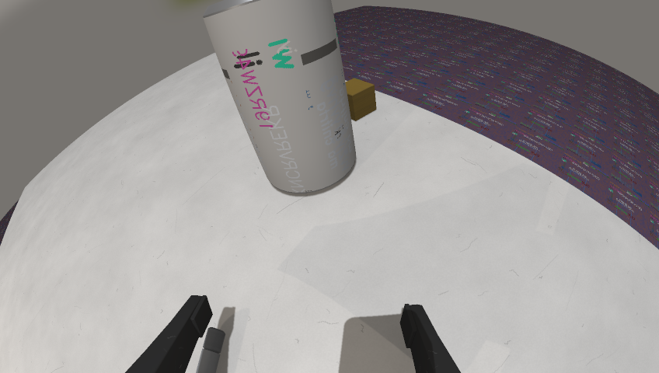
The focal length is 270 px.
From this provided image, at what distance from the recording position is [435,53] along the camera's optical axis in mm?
2227

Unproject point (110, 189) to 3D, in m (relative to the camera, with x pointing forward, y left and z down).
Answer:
(0.229, 0.244, 0.004)

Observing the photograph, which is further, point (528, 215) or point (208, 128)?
point (208, 128)

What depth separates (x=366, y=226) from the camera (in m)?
0.147

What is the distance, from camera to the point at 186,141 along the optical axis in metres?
0.259

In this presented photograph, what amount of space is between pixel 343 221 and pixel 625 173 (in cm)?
185.8

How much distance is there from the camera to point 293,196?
6.81 inches

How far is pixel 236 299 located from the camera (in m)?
0.127

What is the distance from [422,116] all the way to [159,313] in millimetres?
241

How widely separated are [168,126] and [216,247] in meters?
0.238

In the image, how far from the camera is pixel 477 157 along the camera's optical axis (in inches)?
6.62

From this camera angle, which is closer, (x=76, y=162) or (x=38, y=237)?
(x=38, y=237)

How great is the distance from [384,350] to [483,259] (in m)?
0.067

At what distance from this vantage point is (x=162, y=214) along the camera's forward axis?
0.605ft

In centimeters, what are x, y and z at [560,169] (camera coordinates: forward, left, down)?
(101.1, -118.5, -9.0)

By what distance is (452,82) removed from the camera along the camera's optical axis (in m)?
1.748

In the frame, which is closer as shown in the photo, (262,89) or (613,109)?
(262,89)
